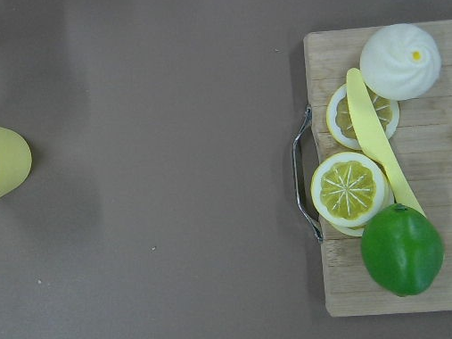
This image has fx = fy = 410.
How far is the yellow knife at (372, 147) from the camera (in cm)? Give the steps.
Real size ≈ 2.1 cm
Endpoints: (364, 152), (387, 141)
Size in the image = √((387 − 364)² + (152 − 141)²) = 25 px
Distance = focal length × real size ÷ size in the image = 410 × 2.1 ÷ 25 = 34.4 cm
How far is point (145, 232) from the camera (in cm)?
36.9
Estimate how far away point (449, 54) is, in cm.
34.4
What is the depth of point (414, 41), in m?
0.308
